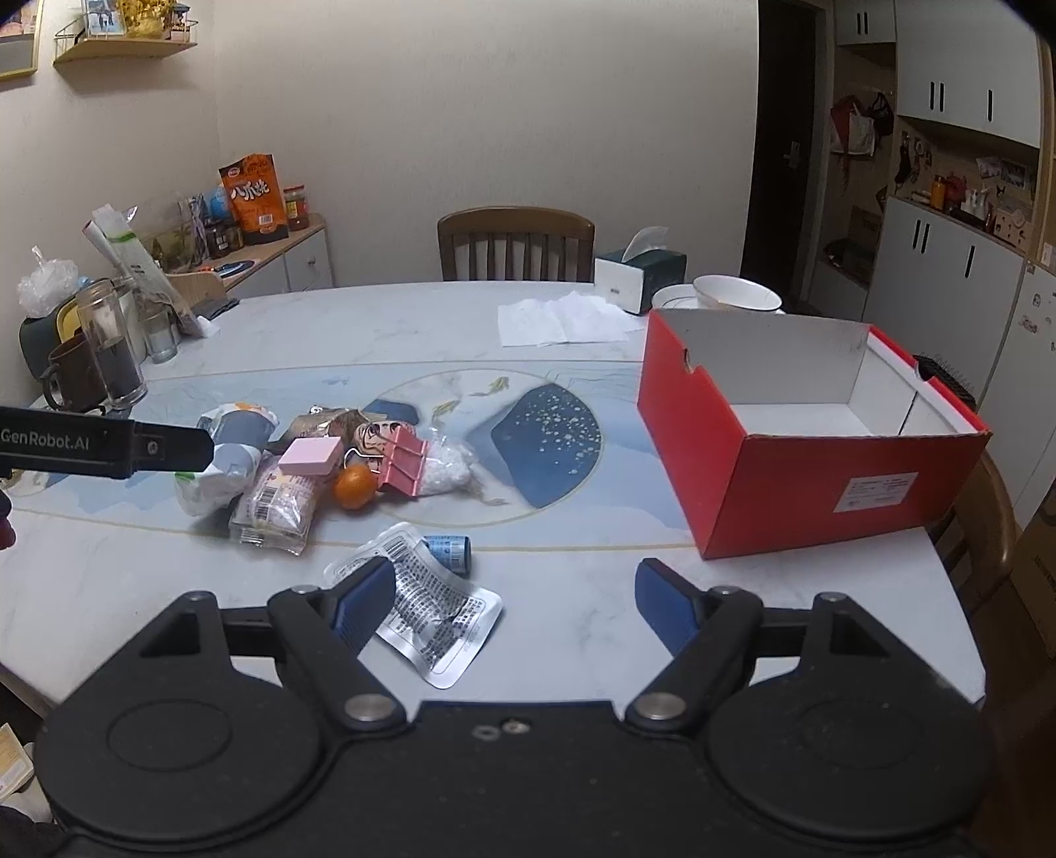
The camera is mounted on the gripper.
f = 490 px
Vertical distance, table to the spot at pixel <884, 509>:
36 mm
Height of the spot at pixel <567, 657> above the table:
0 mm
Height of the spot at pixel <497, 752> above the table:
210 mm
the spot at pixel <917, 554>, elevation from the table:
0 mm
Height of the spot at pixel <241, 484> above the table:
53 mm
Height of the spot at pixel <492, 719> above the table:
208 mm
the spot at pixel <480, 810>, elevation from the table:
214 mm
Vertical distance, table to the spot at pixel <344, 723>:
210 mm
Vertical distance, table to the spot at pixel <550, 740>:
210 mm
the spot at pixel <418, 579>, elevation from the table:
25 mm
